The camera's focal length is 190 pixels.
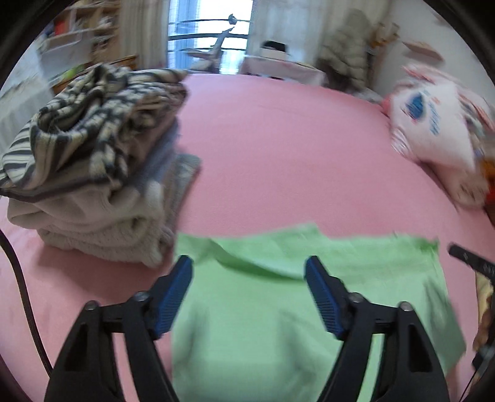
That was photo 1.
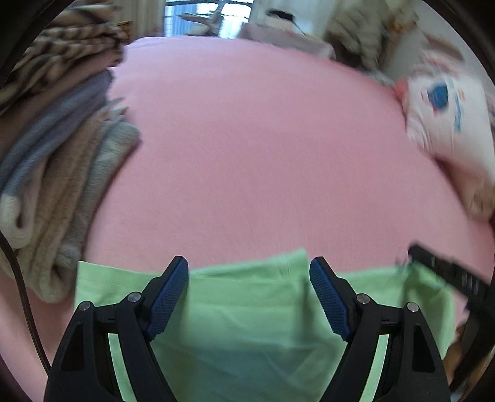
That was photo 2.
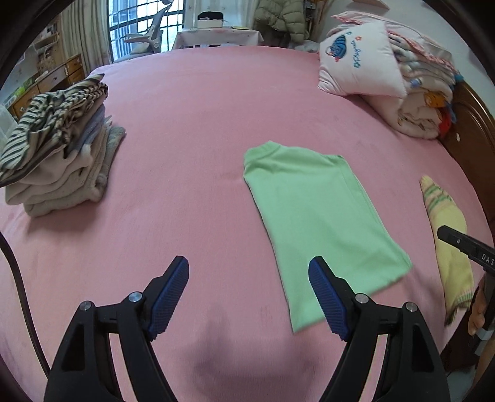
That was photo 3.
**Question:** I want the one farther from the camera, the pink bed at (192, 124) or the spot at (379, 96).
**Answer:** the spot at (379, 96)

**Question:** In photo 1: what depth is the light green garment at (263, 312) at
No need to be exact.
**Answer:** 0.16 meters

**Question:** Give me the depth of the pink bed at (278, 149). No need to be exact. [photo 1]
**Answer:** 0.36 meters

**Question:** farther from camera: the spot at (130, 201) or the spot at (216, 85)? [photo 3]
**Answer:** the spot at (216, 85)

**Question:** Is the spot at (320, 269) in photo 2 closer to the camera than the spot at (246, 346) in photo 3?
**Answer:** yes

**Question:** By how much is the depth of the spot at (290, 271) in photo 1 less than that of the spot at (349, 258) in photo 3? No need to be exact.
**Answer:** 0.06 meters

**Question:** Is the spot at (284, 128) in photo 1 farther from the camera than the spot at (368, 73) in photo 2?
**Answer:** no

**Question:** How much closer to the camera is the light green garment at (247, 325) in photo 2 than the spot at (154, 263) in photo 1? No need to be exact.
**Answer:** 0.06 meters

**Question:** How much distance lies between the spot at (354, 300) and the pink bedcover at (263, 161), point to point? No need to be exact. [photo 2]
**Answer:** 0.14 meters

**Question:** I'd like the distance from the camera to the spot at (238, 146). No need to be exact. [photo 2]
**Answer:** 0.18 meters

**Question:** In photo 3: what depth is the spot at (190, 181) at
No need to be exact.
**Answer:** 0.29 meters

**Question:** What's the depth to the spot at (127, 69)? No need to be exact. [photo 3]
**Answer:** 0.64 meters

